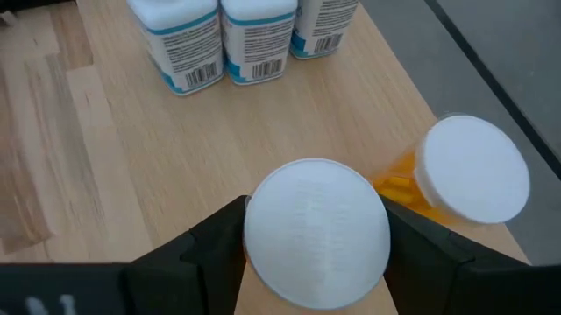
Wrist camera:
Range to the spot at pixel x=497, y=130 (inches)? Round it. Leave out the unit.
5
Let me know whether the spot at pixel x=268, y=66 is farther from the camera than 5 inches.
Yes.
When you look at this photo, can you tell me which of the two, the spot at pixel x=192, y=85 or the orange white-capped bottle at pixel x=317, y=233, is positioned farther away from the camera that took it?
spot at pixel x=192, y=85
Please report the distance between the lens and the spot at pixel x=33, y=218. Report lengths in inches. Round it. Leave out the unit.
11
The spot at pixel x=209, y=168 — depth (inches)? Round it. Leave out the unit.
7
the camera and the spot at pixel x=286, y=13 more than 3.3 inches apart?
Yes.
